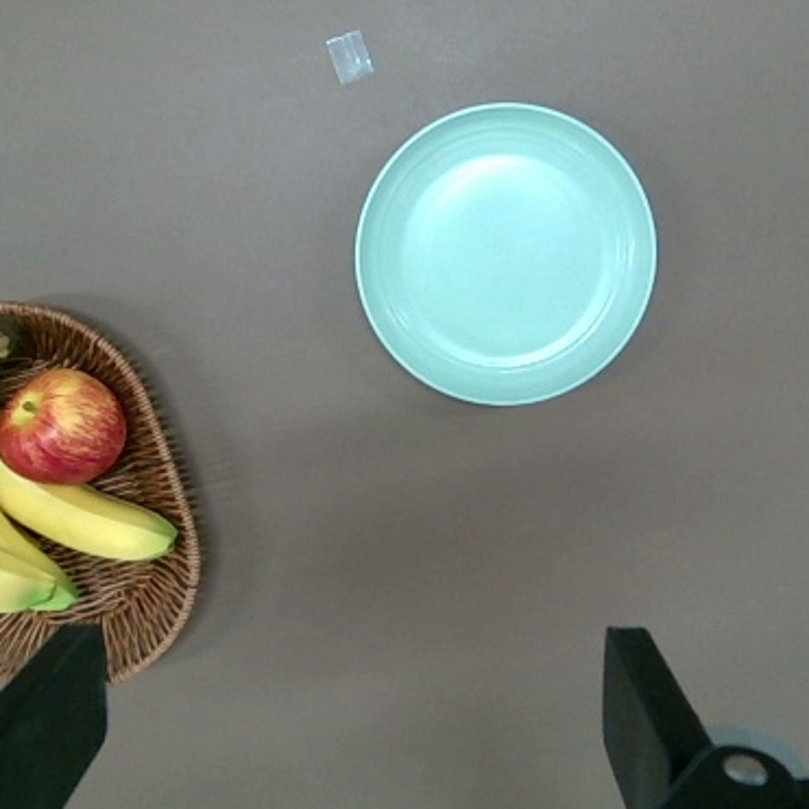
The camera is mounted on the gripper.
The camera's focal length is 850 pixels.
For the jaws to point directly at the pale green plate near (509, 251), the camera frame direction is up.
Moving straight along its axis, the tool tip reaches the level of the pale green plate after 41.8 centimeters.
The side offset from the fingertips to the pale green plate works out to 7.6 centimeters to the right.
